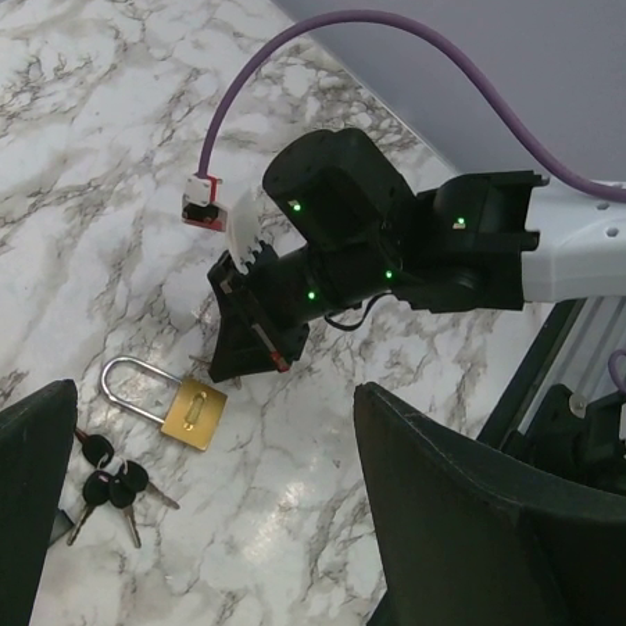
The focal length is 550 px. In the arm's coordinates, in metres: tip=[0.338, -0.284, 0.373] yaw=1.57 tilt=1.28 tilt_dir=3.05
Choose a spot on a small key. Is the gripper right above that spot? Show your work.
Small key: pixel (96, 490)
Going straight down, the gripper lands at: (111, 497)
Error right in the picture ≈ -0.012 m
Error up in the picture ≈ 0.005 m
Picture right, in the arm's axes = (cos(yaw), sin(yaw)) = (cos(1.57), sin(1.57)) = (0.001, 1.000)
Picture up, in the arm's axes = (-sin(yaw), cos(yaw)) = (-1.000, 0.001)
Move = error right * picture right + error up * picture up = -0.012 * (0.001, 1.000) + 0.005 * (-1.000, 0.001) = (-0.005, -0.012) m
Goal = tip + move = (0.338, -0.284) + (-0.005, -0.012) = (0.333, -0.296) m
Distance to move = sqrt((-0.005)^2 + (-0.012)^2) = 0.013 m
Lined up (within 0.02 m)? 0.013 < 0.02, so yes
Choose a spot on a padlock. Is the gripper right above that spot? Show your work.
Padlock: pixel (192, 421)
Going straight down, the gripper lands at: (111, 497)
Error right in the picture ≈ 0.066 m
Error up in the picture ≈ 0.067 m
Picture right, in the arm's axes = (cos(yaw), sin(yaw)) = (cos(1.57), sin(1.57)) = (0.001, 1.000)
Picture up, in the arm's axes = (-sin(yaw), cos(yaw)) = (-1.000, 0.001)
Move = error right * picture right + error up * picture up = 0.066 * (0.001, 1.000) + 0.067 * (-1.000, 0.001) = (-0.067, 0.066) m
Goal = tip + move = (0.338, -0.284) + (-0.067, 0.066) = (0.271, -0.218) m
Distance to move = sqrt((-0.067)^2 + 0.066^2) = 0.094 m
Lined up (within 0.02 m)? 0.094 >= 0.02, so no
